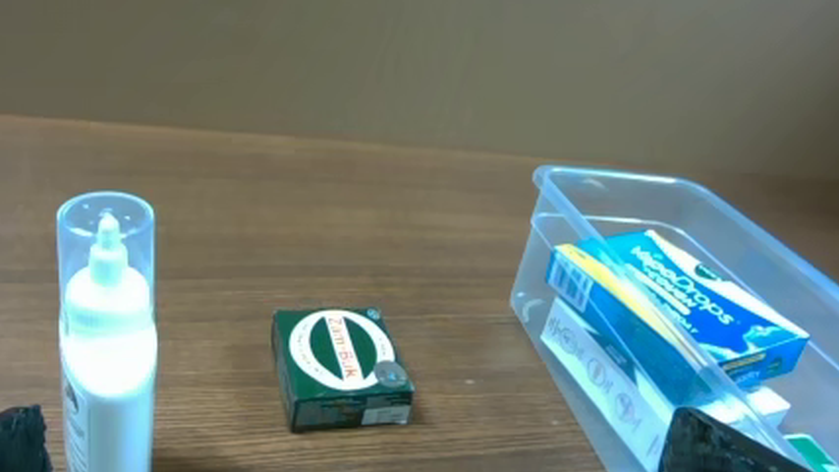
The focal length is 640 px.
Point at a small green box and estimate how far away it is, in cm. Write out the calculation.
Location: (346, 386)
Edges: (278, 372), (399, 363)
Span in the image = sqrt((399 - 278)**2 + (372 - 363)**2) = 121 px
Actual span ~ 6.3 cm
Distance from the camera = focal length * actual span / span in the image = 640 * 6.3 / 121 = 33.3 cm
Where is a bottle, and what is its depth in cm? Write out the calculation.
Location: (107, 225)
Edges: (62, 375), (154, 373)
Span in the image = sqrt((154 - 62)**2 + (375 - 373)**2) = 92 px
Actual span ~ 2.9 cm
Distance from the camera = focal length * actual span / span in the image = 640 * 2.9 / 92 = 20.2 cm
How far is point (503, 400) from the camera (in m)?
0.35
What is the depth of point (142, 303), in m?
0.21
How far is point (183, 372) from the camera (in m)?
0.33
